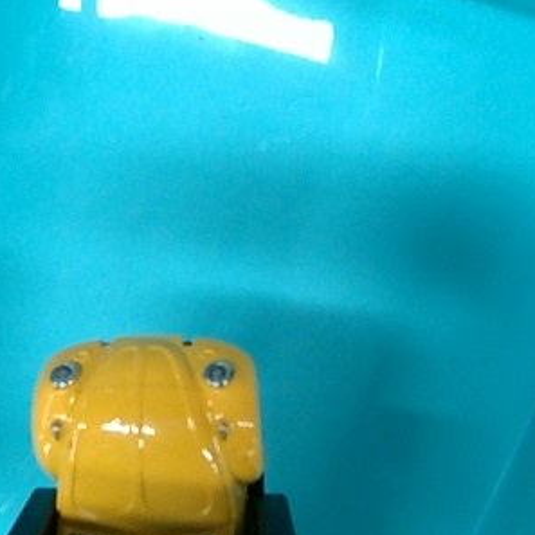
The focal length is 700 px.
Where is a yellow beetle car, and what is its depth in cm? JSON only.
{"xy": [146, 424], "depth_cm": 13.0}
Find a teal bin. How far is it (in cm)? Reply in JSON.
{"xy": [409, 126], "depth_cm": 22.7}
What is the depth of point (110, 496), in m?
0.128
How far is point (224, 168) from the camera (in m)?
0.238
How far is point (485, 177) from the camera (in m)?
0.227
